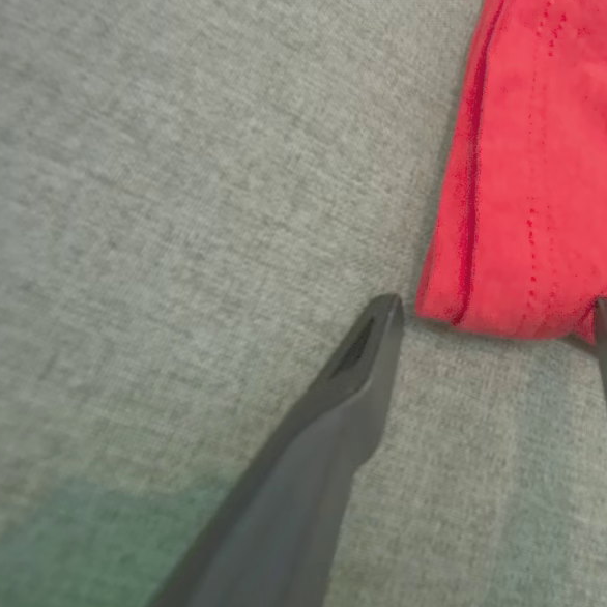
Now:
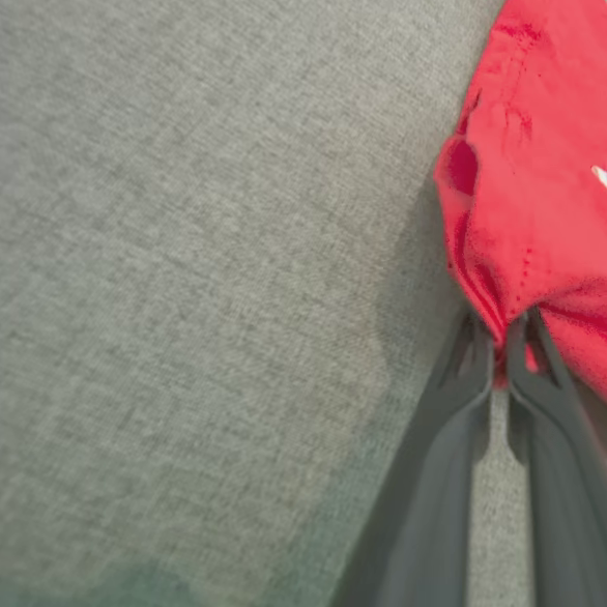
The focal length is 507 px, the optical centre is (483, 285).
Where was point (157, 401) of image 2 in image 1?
[86, 345]
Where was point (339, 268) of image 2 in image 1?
[308, 183]
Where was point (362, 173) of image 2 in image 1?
[335, 67]
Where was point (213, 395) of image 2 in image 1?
[155, 336]
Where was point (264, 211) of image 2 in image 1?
[212, 116]
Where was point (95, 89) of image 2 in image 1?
out of view
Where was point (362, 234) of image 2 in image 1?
[336, 141]
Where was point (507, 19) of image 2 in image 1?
out of view
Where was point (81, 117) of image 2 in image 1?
out of view
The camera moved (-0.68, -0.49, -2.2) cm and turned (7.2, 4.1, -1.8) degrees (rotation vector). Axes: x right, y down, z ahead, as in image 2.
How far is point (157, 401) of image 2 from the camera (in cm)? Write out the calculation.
Same point in image 1: (86, 345)
Lens distortion: too large to triangulate
Depth by eye: about 9.2 cm
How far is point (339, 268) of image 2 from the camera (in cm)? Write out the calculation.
Same point in image 1: (308, 183)
Lens distortion: small
With the camera's turn undone = (308, 183) rotated by (-7.2, -4.1, 1.8) degrees = (272, 240)
Parallax in x = 272 - 339 = -67 px
Pixels from centre = 272 - 483 = -211 px
Depth = (focal length * move right - pixels from centre * move ahead) / parallax = (507 * (-0.68) - (-211) * (-2.2)) / (-67) = (-344.76 - 464.2) / (-67) = -808.96 / (-67) = 12.1 cm
